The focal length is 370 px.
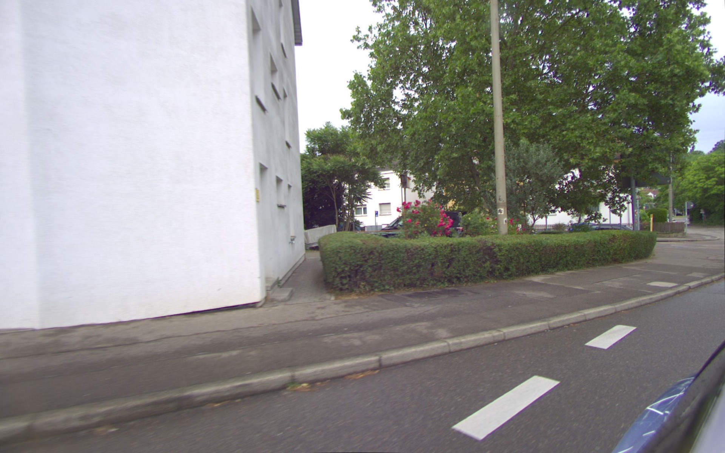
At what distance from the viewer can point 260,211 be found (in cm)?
767

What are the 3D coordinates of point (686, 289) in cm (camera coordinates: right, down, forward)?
(742, 146, 847)

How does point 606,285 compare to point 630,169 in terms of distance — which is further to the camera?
point 630,169

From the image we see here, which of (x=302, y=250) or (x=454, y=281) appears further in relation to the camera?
(x=302, y=250)

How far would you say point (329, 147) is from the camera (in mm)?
29091

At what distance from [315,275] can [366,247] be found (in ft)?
11.7

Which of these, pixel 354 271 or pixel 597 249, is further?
pixel 597 249

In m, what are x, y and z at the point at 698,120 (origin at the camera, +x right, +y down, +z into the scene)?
(12.50, -3.57, 13.76)

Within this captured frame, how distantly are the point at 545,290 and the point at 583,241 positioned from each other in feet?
14.1

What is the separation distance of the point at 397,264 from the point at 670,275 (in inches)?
311

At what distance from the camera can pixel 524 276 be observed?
9.73 metres

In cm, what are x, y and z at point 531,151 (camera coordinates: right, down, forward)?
(606, -237, 1305)

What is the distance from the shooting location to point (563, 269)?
35.3 ft

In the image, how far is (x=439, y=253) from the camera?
8090 mm

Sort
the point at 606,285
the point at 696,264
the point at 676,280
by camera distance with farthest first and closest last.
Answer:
1. the point at 696,264
2. the point at 676,280
3. the point at 606,285

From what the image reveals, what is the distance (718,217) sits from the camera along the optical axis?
71.9m

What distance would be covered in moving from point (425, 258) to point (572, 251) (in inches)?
222

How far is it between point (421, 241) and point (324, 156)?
68.3ft

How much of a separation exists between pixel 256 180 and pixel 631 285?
832 cm

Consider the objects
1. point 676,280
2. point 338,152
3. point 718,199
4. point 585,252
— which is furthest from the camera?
point 718,199

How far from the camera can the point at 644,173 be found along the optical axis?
13838 mm

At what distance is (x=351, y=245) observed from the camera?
7.26 m

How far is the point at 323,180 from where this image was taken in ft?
99.2
